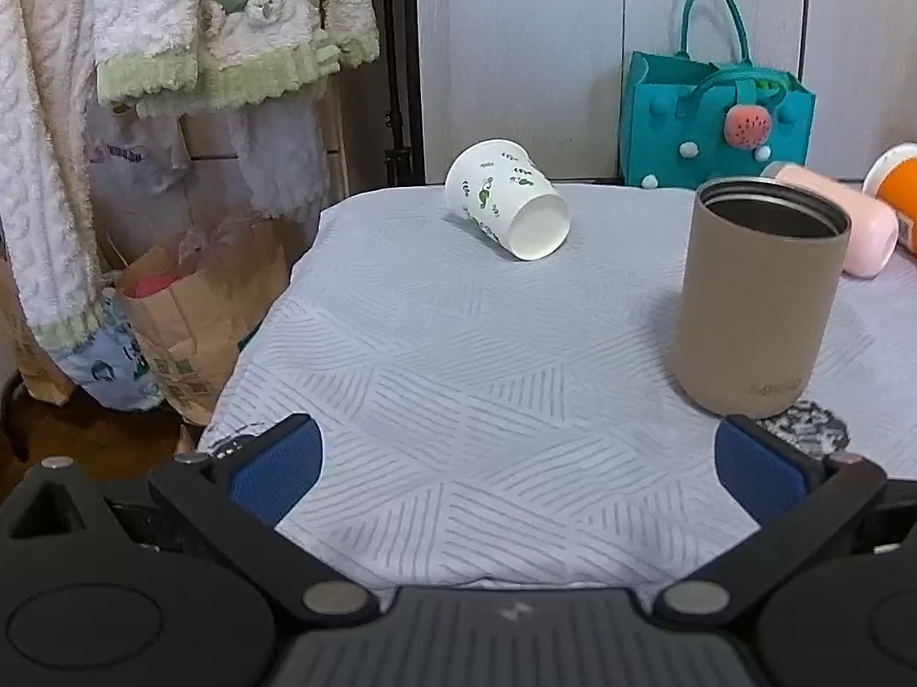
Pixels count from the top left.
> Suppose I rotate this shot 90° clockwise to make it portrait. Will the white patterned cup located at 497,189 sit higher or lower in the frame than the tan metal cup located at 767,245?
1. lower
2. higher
2. higher
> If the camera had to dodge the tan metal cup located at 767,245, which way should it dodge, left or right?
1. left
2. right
1. left
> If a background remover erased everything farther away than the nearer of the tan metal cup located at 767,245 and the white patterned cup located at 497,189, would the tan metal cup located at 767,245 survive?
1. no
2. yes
2. yes
